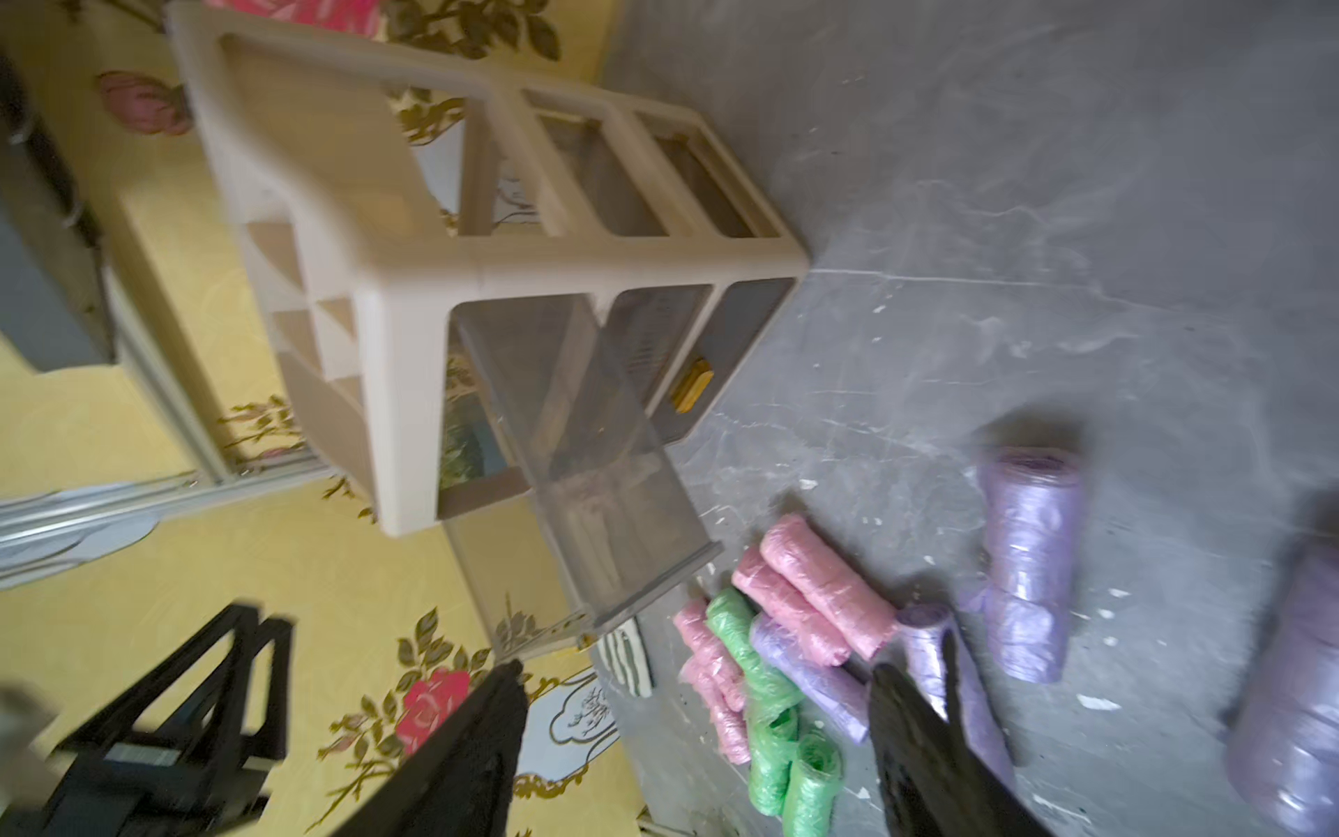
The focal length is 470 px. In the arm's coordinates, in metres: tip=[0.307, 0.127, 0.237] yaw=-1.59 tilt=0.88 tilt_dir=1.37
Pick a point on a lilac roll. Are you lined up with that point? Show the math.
Lilac roll: at (923, 620)
Going straight down, the gripper lands at: (1047, 430)
Error right in the picture ~ -0.033 m
Error up in the picture ~ -0.119 m
Picture right, in the arm's axes = (cos(yaw), sin(yaw)) = (cos(-1.59), sin(-1.59)) = (-0.019, -1.000)
Picture up, in the arm's axes = (-sin(yaw), cos(yaw)) = (1.000, -0.019)
Move = error right * picture right + error up * picture up = -0.033 * (-0.019, -1.000) + (-0.119) * (1.000, -0.019) = (-0.118, 0.035) m
Target = tip + move = (0.307, 0.127) + (-0.118, 0.035) = (0.189, 0.162) m
Length of the move = sqrt((-0.118)**2 + 0.035**2) = 0.123 m
Lined up (within 0.02 m)? 0.123 >= 0.02, so no
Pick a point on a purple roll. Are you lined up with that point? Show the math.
Purple roll: at (1029, 478)
Going straight down, the gripper lands at: (1047, 430)
Error right in the picture ~ 0.005 m, ignoring height (the point only appears left of the landing spot because of the viewpoint)
Error up in the picture ~ -0.013 m
Picture right, in the arm's axes = (cos(yaw), sin(yaw)) = (cos(-1.59), sin(-1.59)) = (-0.019, -1.000)
Picture up, in the arm's axes = (-sin(yaw), cos(yaw)) = (1.000, -0.019)
Move = error right * picture right + error up * picture up = 0.005 * (-0.019, -1.000) + (-0.013) * (1.000, -0.019) = (-0.013, -0.005) m
Target = tip + move = (0.307, 0.127) + (-0.013, -0.005) = (0.294, 0.122) m
Length of the move = sqrt((-0.013)**2 + (-0.005)**2) = 0.014 m
Lined up (within 0.02 m)? 0.014 < 0.02, so yes
